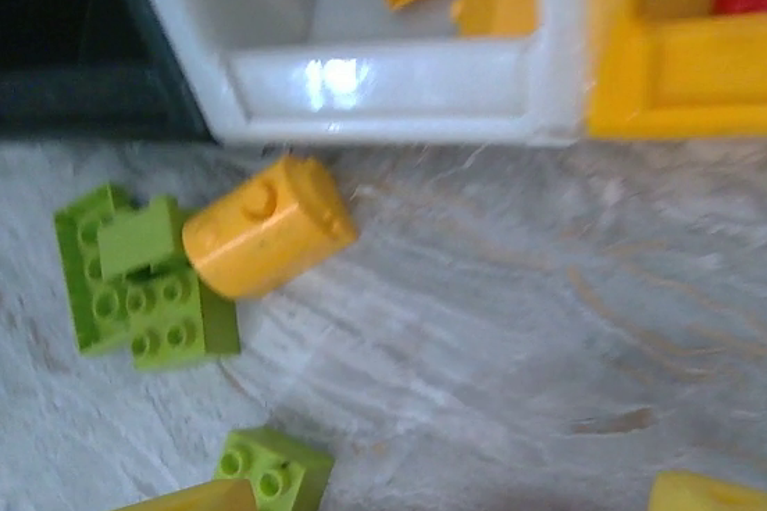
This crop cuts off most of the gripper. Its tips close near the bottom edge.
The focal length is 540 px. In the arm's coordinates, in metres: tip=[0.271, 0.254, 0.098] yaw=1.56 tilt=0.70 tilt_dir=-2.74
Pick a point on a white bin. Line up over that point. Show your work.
White bin: at (295, 52)
Spot straight below the gripper: (535, 455)
Gap right in the picture ~ -0.055 m
Gap up in the picture ~ 0.119 m
Picture right, in the arm's axes = (cos(yaw), sin(yaw)) = (cos(1.56), sin(1.56)) = (0.011, 1.000)
Picture up, in the arm's axes = (-sin(yaw), cos(yaw)) = (-1.000, 0.011)
Move = gap right * picture right + gap up * picture up = -0.055 * (0.011, 1.000) + 0.119 * (-1.000, 0.011) = (-0.120, -0.054) m
Goal = tip + move = (0.271, 0.254) + (-0.120, -0.054) = (0.151, 0.200) m
Length of the move = sqrt((-0.120)**2 + (-0.054)**2) = 0.132 m
Already lined up (within 0.02 m)? 0.132 >= 0.02, so no
